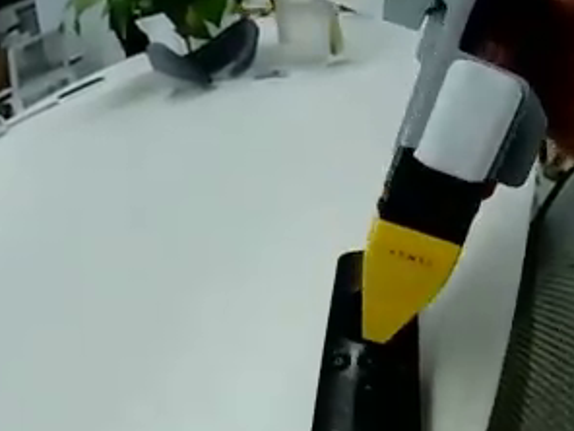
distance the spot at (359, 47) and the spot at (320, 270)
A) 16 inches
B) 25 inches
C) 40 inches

B

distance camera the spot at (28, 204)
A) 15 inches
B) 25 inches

A

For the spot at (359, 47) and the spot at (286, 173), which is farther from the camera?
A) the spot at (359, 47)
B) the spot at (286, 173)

A

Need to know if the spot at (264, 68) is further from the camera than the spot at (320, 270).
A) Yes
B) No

A

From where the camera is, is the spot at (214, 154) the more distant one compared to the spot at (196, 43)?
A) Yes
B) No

B

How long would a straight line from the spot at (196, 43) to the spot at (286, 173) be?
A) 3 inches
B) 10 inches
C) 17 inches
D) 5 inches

C

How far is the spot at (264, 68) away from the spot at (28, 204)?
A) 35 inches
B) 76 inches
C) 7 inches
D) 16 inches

D

